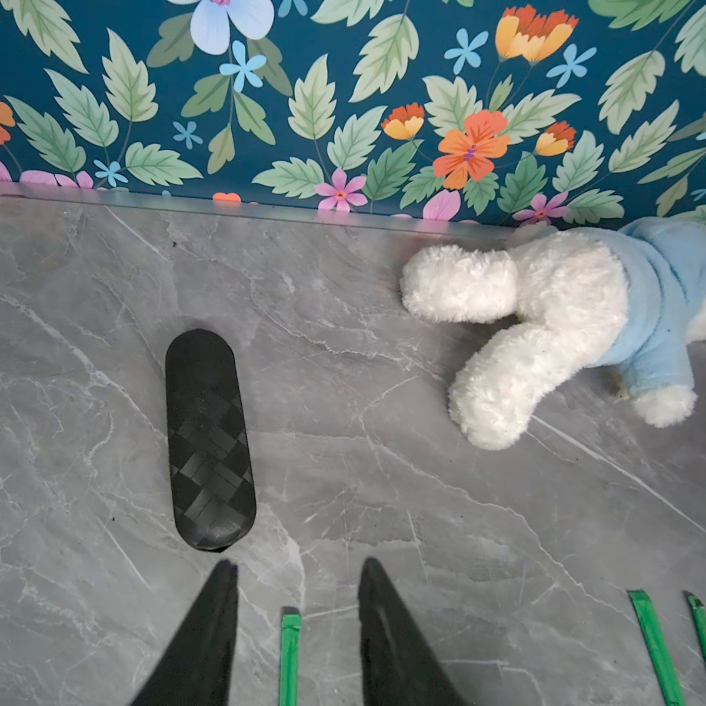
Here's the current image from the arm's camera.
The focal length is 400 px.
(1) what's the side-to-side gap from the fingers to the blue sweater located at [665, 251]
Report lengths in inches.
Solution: right: 11.7 in
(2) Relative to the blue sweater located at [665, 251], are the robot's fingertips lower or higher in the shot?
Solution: lower
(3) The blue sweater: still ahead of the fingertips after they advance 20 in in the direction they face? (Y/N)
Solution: N
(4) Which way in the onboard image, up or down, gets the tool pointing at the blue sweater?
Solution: up
